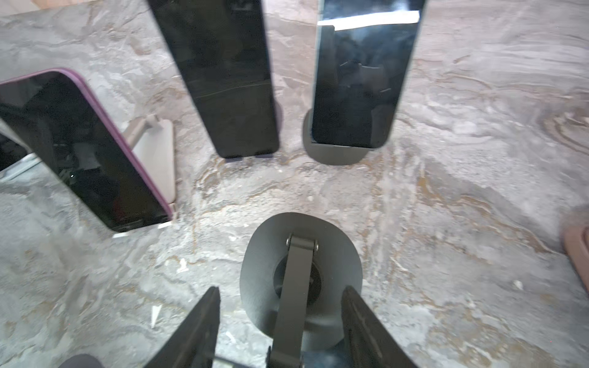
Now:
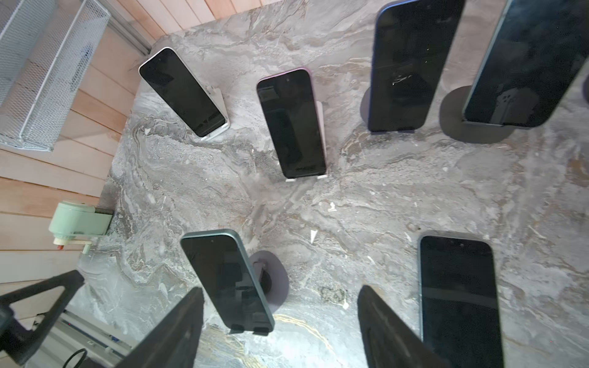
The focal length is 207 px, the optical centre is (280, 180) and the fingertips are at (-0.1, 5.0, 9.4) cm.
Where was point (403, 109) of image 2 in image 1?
[248, 130]
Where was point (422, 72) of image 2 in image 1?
[252, 85]
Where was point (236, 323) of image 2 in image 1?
out of view
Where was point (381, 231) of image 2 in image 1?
[242, 292]
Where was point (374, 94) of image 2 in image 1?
[203, 114]
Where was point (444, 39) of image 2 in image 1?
[255, 38]
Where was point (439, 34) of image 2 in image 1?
[245, 27]
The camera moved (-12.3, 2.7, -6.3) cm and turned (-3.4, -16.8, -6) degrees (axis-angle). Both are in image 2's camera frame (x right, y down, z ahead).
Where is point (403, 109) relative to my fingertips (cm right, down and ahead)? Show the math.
Match in image 1: (248, 130)
Lens distortion: small
Without the rotation = (248, 130) rotated by (3.4, 16.8, 6) degrees = (315, 117)
Parallax in x = 315 - 403 = -88 px
Pixels from centre = 315 - 280 = 35 px
Depth = (focal length * move right - pixels from centre * move ahead) / parallax = (207 * (-12.3) - 35 * (-6.3)) / (-88) = (-2546.1 - (-220.5)) / (-88) = -2325.6 / (-88) = 26.4 cm
Right of the camera ≈ 15.9 cm
Down from the camera ≈ -8.6 cm
Offset = (right, down, depth) - fingertips = (15.9, -8.6, 26.4) - (-0.1, 5.0, 9.4) = (16.0, -13.6, 17.0) cm
Is that point where the fingertips would close? no
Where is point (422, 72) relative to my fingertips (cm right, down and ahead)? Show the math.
Match in image 1: (252, 85)
Lens distortion: small
Without the rotation = (252, 85) rotated by (3.4, 16.8, 6) degrees = (324, 69)
Parallax in x = 324 - 422 = -98 px
Pixels from centre = 324 - 280 = 44 px
Depth = (focal length * move right - pixels from centre * move ahead) / parallax = (207 * (-12.3) - 44 * (-6.3)) / (-98) = (-2546.1 - (-277.2)) / (-98) = -2268.9 / (-98) = 23.2 cm
Right of the camera ≈ 16.1 cm
Down from the camera ≈ -11.4 cm
Offset = (right, down, depth) - fingertips = (16.1, -11.4, 23.2) - (-0.1, 5.0, 9.4) = (16.2, -16.4, 13.8) cm
Is that point where the fingertips would close? no
